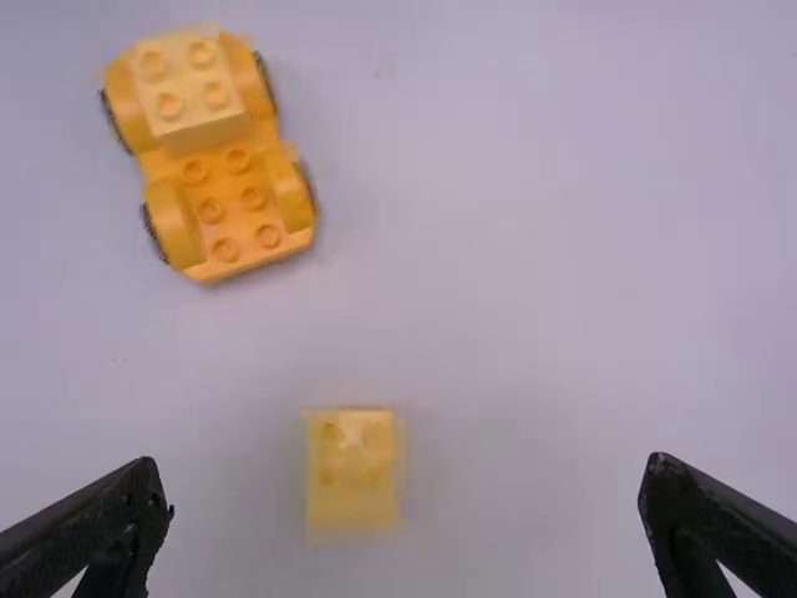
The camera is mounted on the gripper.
Along the approach axis only, how far from the fingertips to the pale yellow studded plastic block at (355, 445)?
Answer: I'd say 6.8 cm.
Sideways move to line up with the pale yellow studded plastic block at (355, 445), please.
Answer: It comes to 1.7 cm left.
